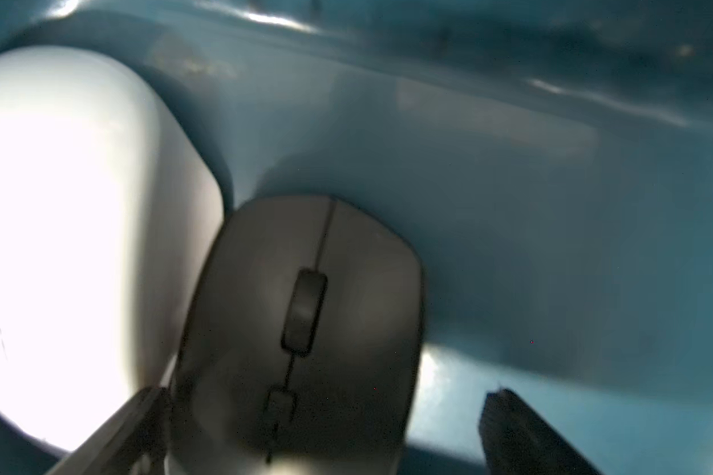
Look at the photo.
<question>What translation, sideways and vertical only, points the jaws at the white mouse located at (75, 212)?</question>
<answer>left 5.4 cm; up 4.8 cm</answer>
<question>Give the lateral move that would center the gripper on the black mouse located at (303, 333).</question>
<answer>left 0.7 cm</answer>
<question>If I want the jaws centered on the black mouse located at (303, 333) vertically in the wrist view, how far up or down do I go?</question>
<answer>up 2.4 cm</answer>
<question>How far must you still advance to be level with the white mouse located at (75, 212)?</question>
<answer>0.7 cm</answer>
